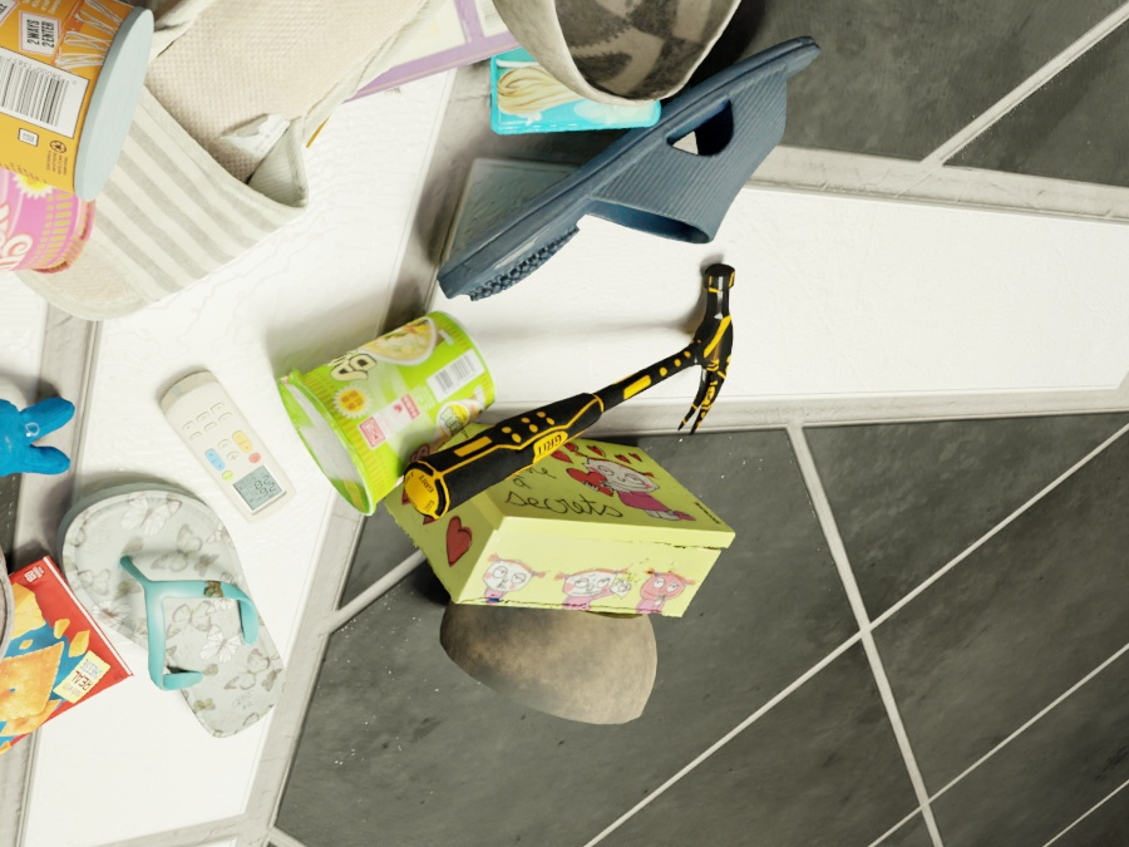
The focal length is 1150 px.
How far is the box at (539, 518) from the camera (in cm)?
81.1
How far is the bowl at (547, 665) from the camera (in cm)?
85.6
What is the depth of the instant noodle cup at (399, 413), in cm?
70.5
